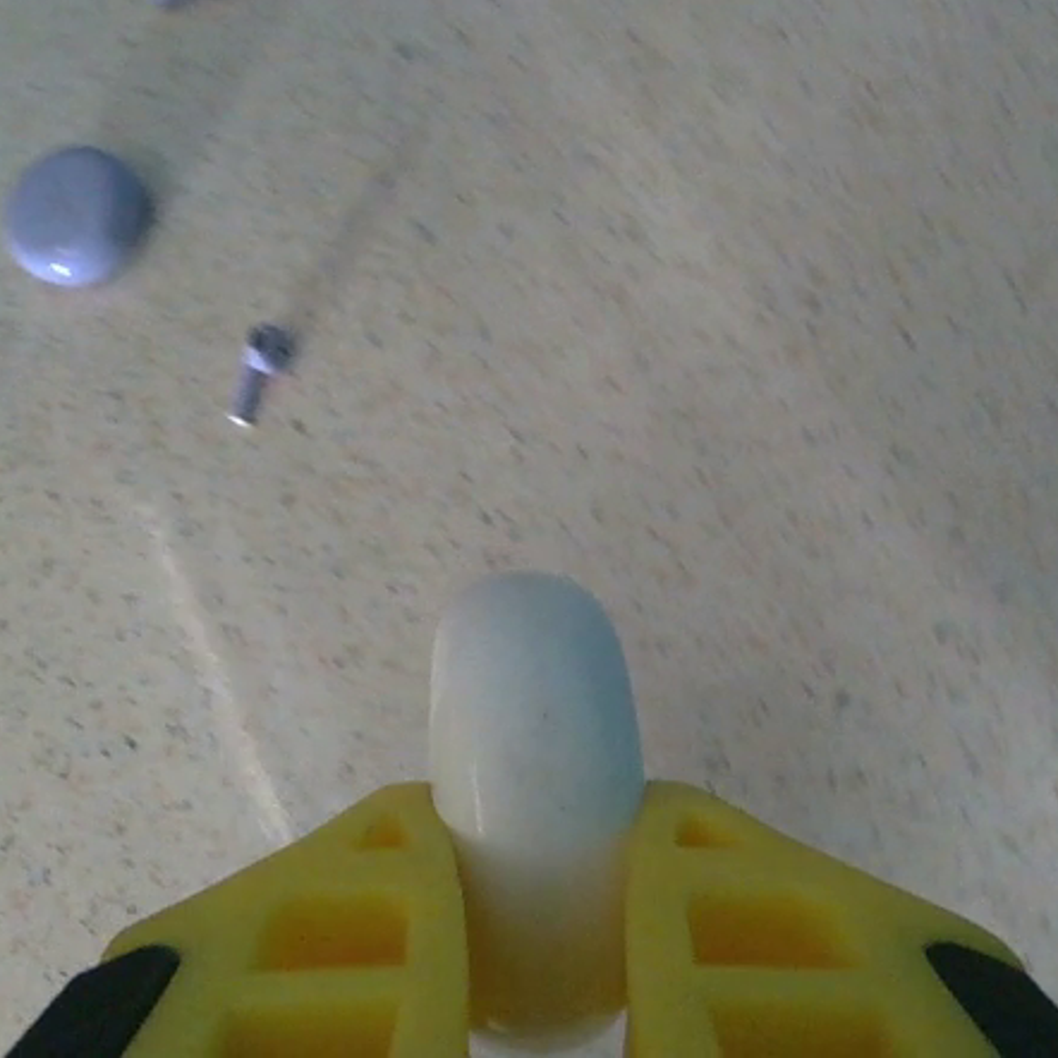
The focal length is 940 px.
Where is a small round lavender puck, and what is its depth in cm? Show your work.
Position in the image: (80, 209)
Endpoints: (35, 277), (114, 159)
Size in pixels = √((114 − 35)² + (277 − 159)²) = 142 px
True size ≈ 4.8 cm
Distance from the camera = focal length × true size / size in pixels = 940 × 4.8 / 142 = 31.8 cm
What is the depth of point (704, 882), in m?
0.07
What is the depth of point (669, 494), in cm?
26.7
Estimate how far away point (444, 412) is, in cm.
28.9
